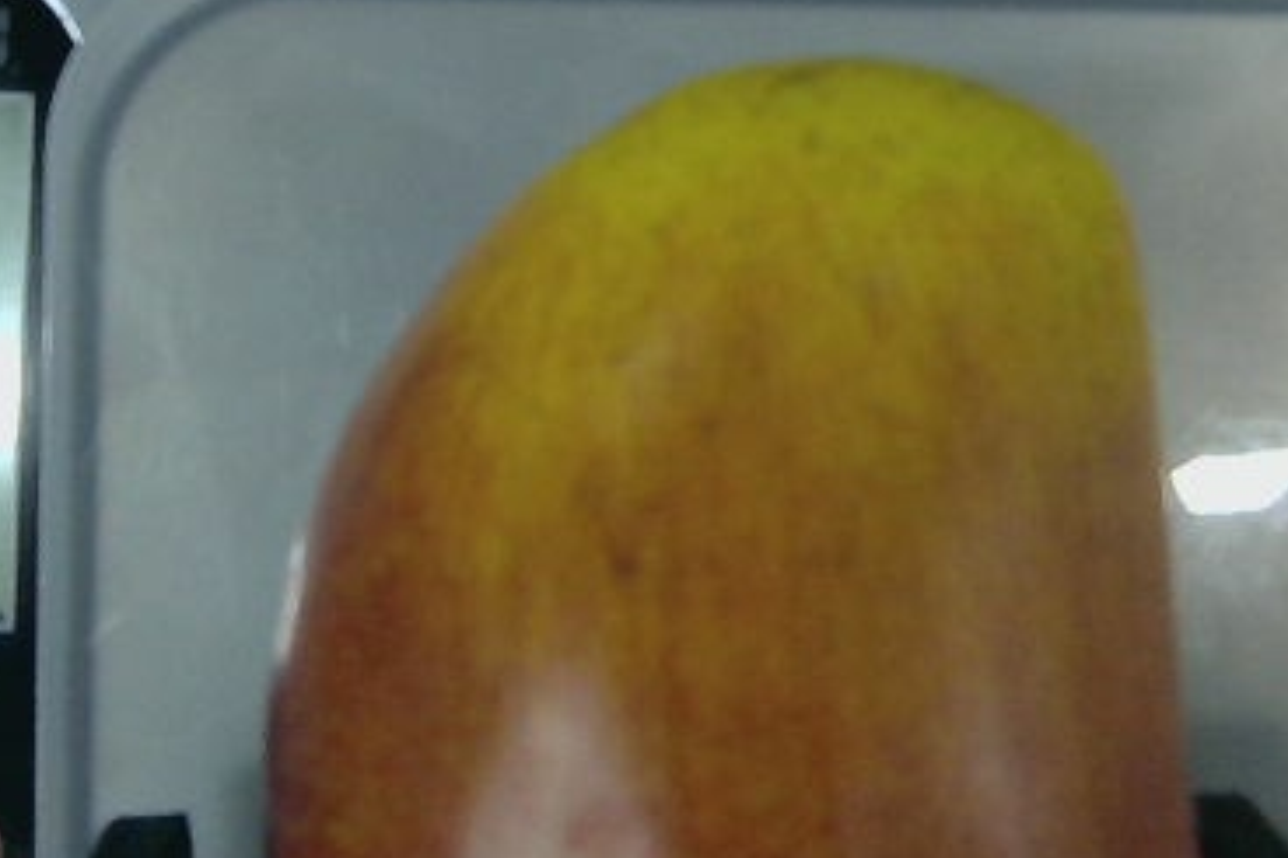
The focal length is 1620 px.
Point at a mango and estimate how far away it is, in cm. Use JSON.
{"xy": [729, 744], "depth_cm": 10.0}
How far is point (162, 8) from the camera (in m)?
0.155
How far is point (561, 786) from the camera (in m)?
0.101
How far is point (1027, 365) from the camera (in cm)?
10.9
